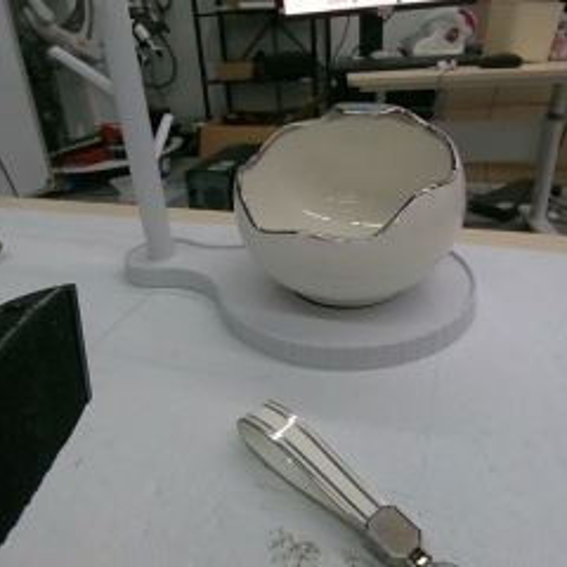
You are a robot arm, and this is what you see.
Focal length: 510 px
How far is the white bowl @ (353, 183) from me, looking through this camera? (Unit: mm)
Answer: The camera is 351 millimeters from the white bowl @ (353, 183).
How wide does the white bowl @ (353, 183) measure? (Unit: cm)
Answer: Around 12.8 centimeters, I'd say.
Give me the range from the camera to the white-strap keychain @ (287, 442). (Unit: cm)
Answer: About 21.3 centimeters.
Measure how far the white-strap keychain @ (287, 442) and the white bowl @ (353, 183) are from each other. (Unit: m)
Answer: Close to 0.199 meters.
